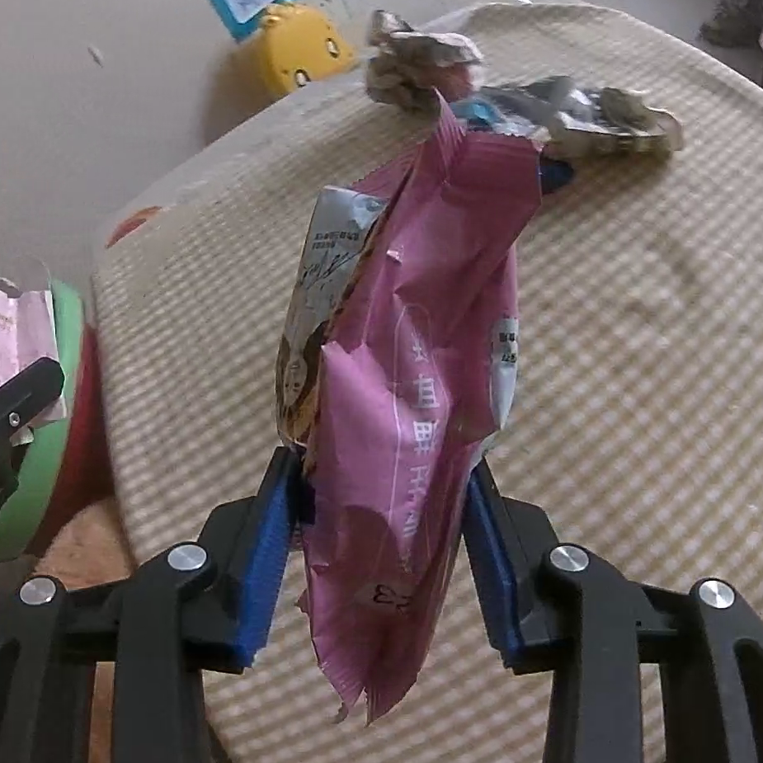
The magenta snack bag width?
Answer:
Best guess: 1.4 in.
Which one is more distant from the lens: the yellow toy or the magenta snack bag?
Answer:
It's the yellow toy.
